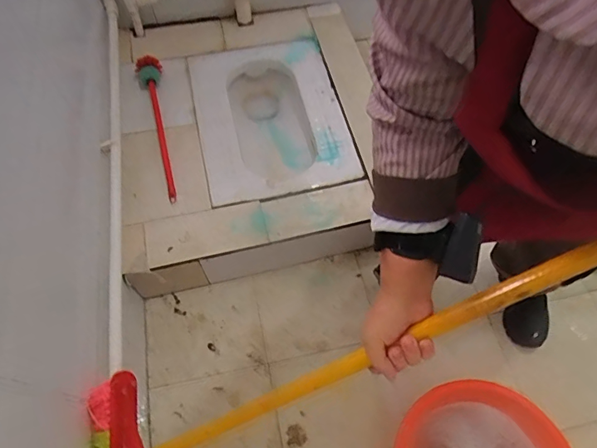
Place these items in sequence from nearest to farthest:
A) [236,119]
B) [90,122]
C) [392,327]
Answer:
[392,327], [90,122], [236,119]

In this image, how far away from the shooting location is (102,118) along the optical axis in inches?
47.76

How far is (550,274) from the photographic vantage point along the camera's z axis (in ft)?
1.346

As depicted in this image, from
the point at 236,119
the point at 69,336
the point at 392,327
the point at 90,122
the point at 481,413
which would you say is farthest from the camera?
the point at 236,119

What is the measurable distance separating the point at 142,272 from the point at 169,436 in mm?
394

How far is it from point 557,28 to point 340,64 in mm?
1349

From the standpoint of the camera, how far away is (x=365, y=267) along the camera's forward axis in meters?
1.226

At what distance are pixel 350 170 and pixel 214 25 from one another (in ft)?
2.442

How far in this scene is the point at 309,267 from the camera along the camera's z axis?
4.106ft

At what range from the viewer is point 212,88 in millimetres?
1393

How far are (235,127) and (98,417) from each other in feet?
2.989

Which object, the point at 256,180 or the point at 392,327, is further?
the point at 256,180

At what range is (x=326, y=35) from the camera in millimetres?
1474

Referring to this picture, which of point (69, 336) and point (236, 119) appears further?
point (236, 119)

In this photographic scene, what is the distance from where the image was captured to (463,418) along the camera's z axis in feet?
3.295

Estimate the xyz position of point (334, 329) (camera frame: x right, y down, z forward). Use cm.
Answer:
(9.4, 27.8, 113.9)

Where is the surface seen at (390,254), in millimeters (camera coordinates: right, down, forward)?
(96, 32, 454)

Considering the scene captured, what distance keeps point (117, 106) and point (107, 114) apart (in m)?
0.042

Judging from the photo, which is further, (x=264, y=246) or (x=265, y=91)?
(x=265, y=91)

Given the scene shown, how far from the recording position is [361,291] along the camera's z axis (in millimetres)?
1175

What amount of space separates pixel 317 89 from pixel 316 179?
35.1 centimetres

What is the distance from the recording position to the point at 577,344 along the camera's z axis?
113.3cm

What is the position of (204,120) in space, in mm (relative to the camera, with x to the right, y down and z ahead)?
(-289, -320, 1335)
